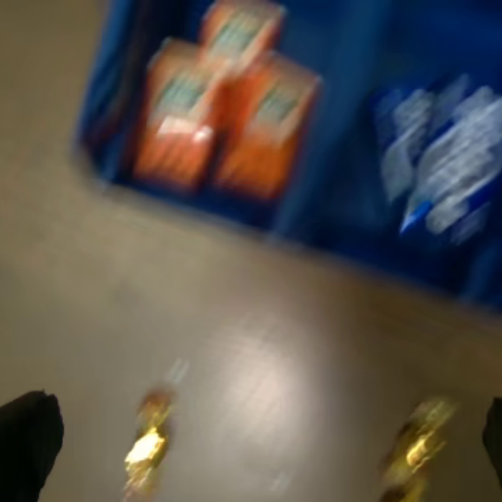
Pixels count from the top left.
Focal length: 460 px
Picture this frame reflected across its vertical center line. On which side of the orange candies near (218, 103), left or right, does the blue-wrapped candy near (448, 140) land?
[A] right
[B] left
B
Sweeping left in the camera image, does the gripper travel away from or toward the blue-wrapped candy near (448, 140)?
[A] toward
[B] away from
B
